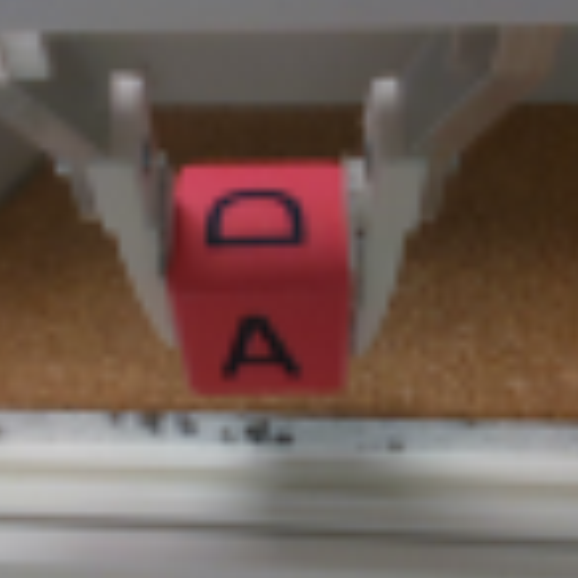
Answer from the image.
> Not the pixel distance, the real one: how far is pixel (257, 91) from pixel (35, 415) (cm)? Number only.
31.2
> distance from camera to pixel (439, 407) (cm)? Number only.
22.7
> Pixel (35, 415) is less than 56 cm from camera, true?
Yes.
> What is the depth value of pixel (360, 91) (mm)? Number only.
496
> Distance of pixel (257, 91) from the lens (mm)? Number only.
501
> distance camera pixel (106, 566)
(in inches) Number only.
7.8
